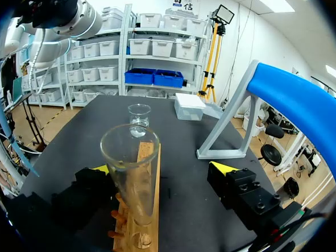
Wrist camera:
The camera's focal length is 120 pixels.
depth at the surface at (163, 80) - 5.2 ft.
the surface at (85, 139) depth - 1.0 ft.
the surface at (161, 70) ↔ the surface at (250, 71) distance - 6.8 ft.
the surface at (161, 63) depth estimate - 6.5 ft.
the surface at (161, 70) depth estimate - 6.6 ft.
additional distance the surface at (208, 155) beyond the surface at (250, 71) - 0.4 ft.
